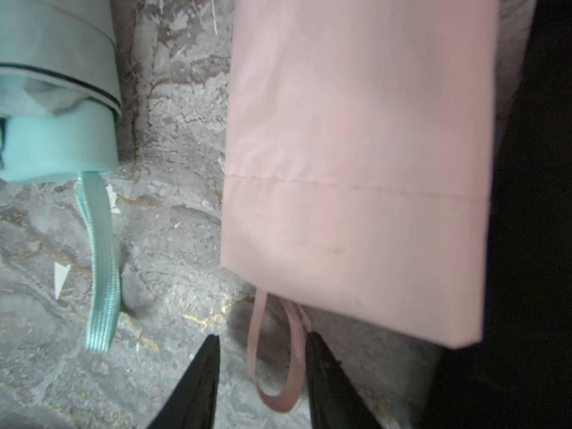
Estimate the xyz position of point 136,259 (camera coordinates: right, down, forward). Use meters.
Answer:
(-0.072, 0.020, 0.110)

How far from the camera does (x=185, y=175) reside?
10.5cm

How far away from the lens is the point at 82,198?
0.272 feet

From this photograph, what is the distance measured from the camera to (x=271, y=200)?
0.246ft

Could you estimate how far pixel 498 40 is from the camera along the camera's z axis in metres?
0.089

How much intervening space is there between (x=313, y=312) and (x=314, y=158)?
0.062 metres

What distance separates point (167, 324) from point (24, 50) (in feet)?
0.357

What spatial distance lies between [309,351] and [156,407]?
0.088 meters

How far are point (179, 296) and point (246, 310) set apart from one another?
3.3 cm

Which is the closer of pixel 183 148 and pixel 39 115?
pixel 39 115

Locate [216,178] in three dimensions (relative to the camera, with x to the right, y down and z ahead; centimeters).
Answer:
(-3.1, -1.5, 10.3)

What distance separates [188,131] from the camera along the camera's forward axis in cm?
10.3

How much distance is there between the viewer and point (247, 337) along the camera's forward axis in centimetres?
10.7

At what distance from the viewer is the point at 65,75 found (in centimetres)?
7.3

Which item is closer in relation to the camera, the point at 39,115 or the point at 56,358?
the point at 39,115

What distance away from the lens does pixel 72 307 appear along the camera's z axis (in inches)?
4.62

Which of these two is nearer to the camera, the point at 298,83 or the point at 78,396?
the point at 298,83
